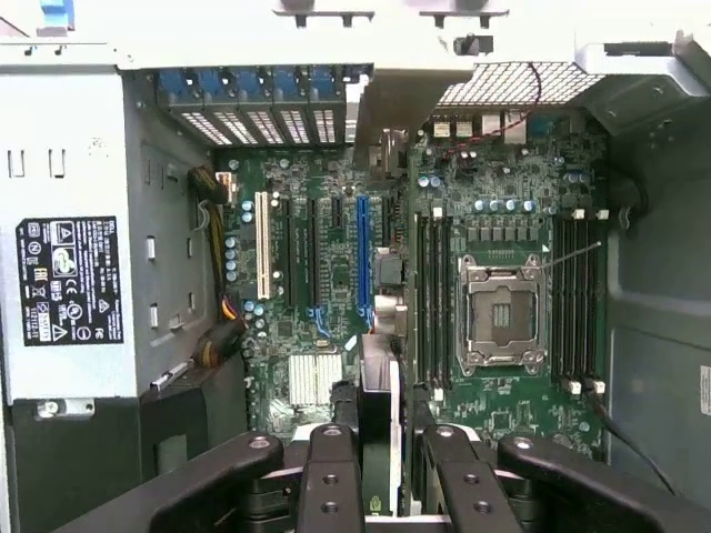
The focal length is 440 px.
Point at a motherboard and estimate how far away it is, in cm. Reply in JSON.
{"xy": [321, 368], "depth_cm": 36.1}
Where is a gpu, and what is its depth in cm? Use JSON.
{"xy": [377, 389], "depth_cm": 12.2}
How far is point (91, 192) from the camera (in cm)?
21.4
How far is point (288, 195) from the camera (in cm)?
35.8
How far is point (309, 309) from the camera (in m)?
0.357
